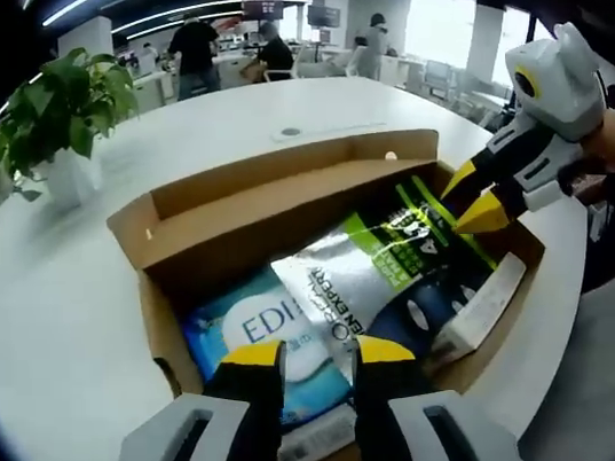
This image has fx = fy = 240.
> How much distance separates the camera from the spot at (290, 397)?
13.1 cm
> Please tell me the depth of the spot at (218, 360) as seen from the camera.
14.2 cm
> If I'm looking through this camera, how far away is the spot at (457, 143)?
49.6 cm
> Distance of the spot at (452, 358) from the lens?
13.2 cm
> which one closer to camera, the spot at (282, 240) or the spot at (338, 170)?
the spot at (282, 240)
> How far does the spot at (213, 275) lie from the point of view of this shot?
16.2 cm
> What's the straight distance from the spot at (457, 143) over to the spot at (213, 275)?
60.8 cm
